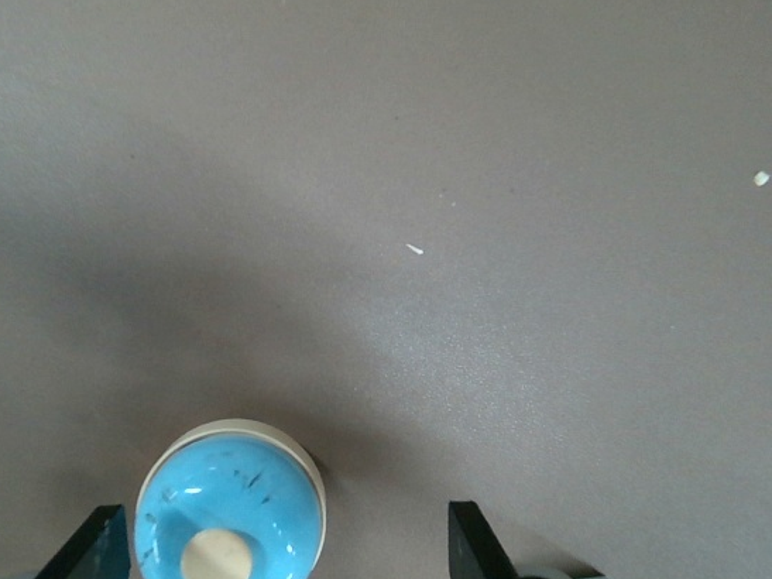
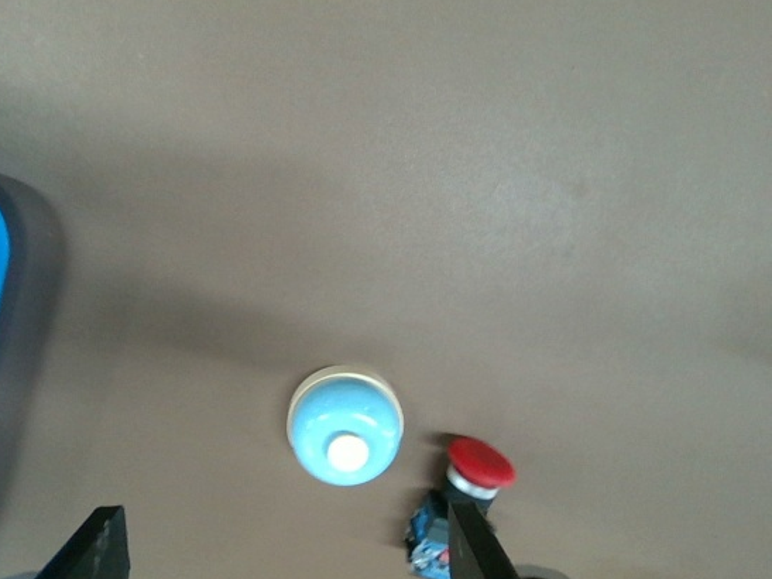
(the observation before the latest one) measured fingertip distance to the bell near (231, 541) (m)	0.020
